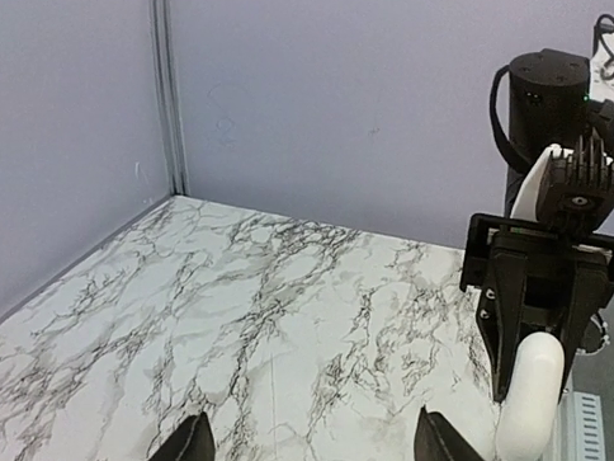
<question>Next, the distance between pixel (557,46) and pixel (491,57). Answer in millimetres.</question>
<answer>112 millimetres.</answer>
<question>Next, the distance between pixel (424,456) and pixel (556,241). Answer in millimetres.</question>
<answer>183 millimetres.</answer>
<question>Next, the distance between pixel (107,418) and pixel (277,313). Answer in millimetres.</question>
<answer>270 millimetres.</answer>
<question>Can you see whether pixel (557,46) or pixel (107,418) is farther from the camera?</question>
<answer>Pixel (557,46).</answer>
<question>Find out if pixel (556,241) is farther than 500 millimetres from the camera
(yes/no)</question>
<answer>No.</answer>
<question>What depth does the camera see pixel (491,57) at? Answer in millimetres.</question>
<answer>601 millimetres.</answer>
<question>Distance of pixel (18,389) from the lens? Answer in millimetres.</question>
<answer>446 millimetres.</answer>
